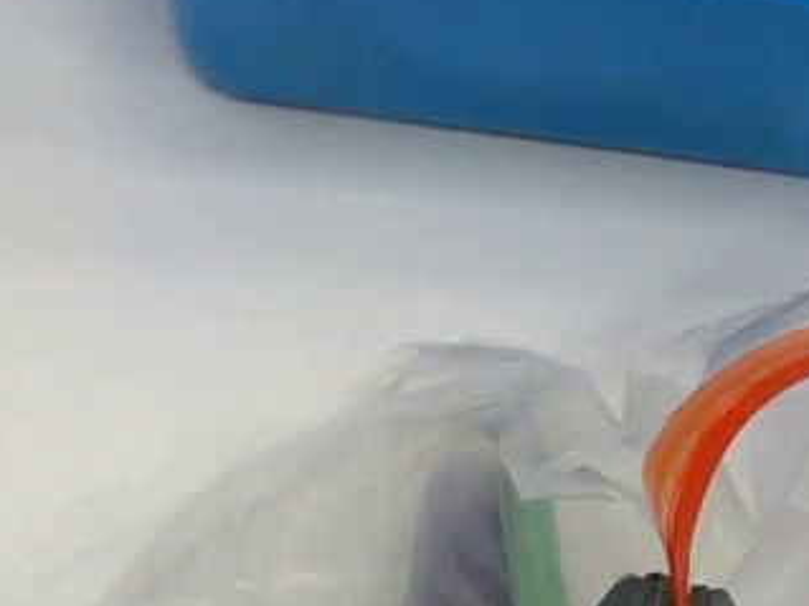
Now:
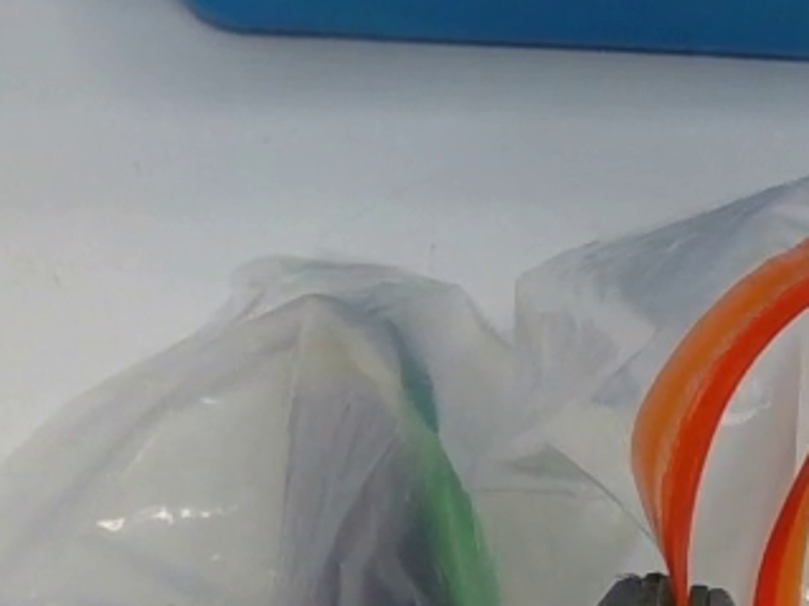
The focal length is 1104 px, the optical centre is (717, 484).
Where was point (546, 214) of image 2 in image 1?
[520, 296]
